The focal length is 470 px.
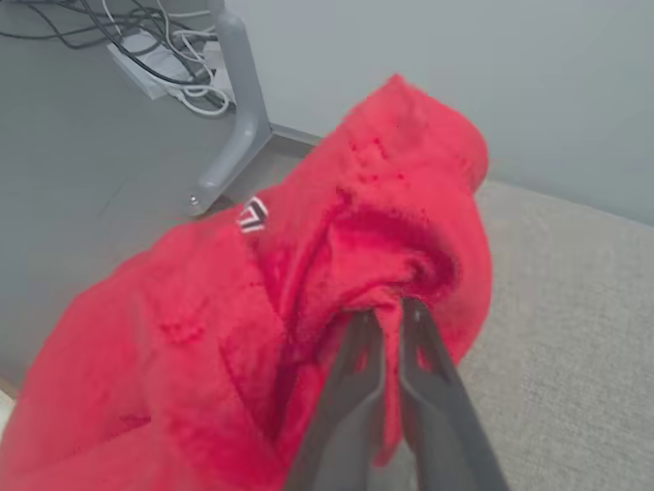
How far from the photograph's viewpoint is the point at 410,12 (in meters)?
0.528

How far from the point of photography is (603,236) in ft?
0.810

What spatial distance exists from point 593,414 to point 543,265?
7.9 cm

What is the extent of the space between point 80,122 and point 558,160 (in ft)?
2.879

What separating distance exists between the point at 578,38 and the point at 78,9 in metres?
1.195

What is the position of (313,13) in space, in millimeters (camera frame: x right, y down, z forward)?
(-16, -284, 594)

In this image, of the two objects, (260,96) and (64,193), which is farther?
(64,193)

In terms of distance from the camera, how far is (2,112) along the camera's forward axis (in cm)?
103.8

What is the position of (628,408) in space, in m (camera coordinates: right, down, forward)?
(0.124, 0.068, 0.180)

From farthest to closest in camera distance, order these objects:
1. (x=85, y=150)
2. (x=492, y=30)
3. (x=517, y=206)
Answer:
(x=85, y=150) > (x=492, y=30) > (x=517, y=206)

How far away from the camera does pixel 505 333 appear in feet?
0.690

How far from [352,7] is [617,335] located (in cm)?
49.1

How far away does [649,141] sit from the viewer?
49.3 cm

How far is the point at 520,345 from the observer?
0.204m

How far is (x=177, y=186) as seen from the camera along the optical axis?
0.850m

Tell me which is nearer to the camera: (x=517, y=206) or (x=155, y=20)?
(x=517, y=206)

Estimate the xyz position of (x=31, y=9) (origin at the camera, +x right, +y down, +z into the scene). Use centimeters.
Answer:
(-71.8, -57.7, 125.1)

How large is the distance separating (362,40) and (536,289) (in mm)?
459

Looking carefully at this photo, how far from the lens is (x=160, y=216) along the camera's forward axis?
81.5 centimetres

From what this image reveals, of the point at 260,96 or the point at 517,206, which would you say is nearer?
the point at 517,206

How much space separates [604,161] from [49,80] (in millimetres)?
1088

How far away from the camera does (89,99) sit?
1.024 metres

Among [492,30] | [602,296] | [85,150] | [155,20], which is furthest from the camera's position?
[155,20]
